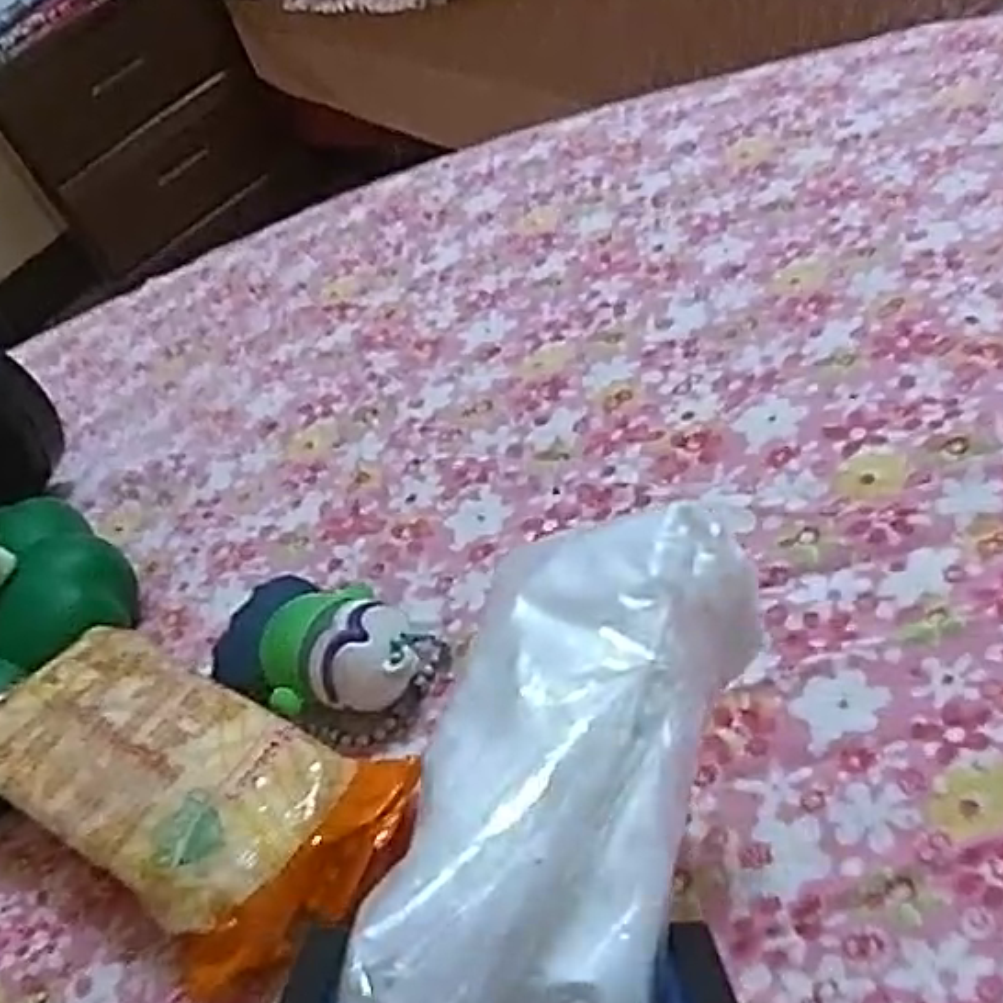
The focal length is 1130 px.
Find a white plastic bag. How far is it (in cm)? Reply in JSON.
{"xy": [509, 950], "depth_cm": 10.6}
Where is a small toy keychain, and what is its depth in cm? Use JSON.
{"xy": [335, 660], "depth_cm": 19.4}
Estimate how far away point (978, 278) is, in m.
0.210
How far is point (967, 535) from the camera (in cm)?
17.4
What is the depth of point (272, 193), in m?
1.731
